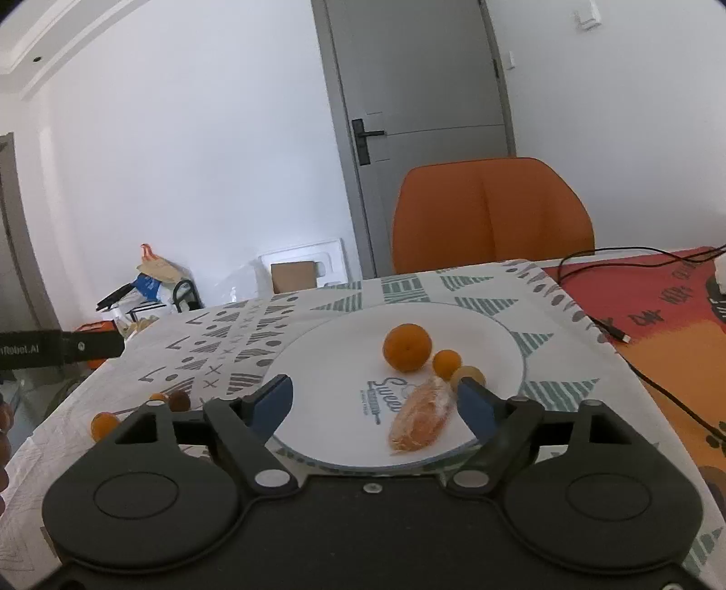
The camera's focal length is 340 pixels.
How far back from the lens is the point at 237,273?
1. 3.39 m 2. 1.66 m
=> 2.
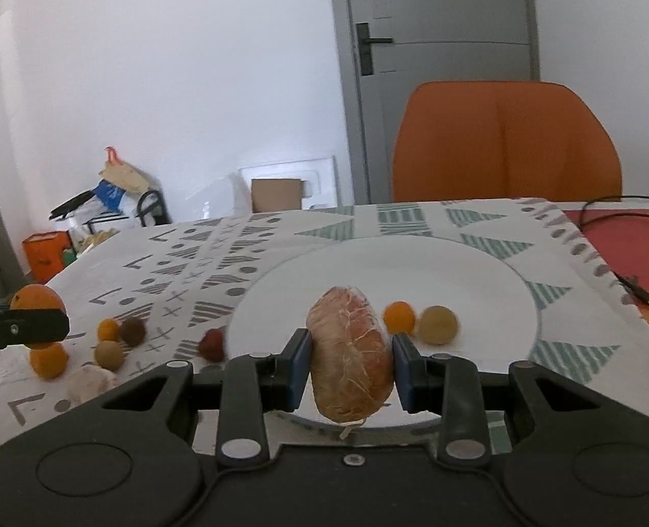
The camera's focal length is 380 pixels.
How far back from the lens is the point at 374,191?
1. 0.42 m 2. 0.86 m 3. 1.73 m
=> 3.
